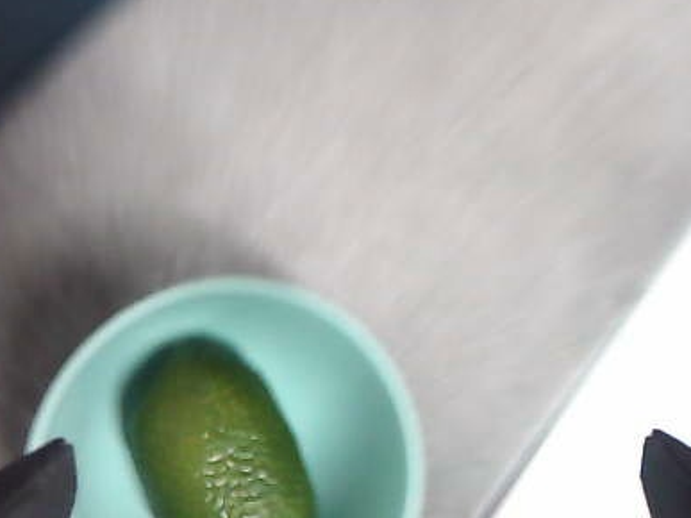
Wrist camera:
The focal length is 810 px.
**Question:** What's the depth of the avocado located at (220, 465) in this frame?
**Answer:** I'd estimate 10.1 inches.

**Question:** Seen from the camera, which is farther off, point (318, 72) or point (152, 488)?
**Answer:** That would be point (318, 72).

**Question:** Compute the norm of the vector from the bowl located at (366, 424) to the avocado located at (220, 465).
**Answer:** They're about 2.0 inches apart.

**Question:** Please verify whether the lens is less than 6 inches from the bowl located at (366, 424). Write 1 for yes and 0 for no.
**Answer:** 0

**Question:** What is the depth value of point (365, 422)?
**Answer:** I'd estimate 10.9 inches.

